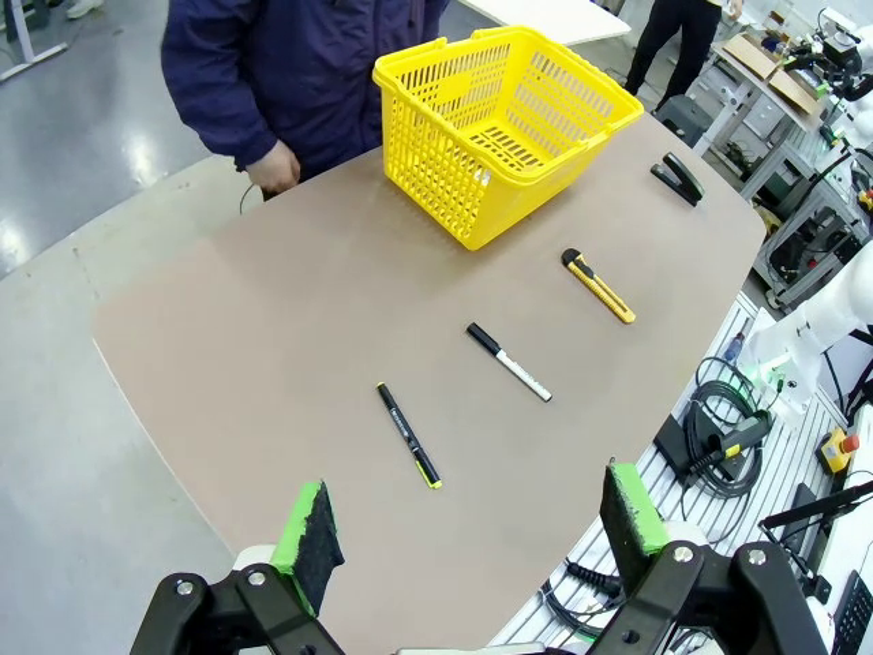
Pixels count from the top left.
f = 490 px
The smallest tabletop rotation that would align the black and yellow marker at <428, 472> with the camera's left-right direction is 60 degrees.
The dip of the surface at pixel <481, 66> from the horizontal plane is 82 degrees.
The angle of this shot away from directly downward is 32 degrees.
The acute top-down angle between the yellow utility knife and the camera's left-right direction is 51 degrees.
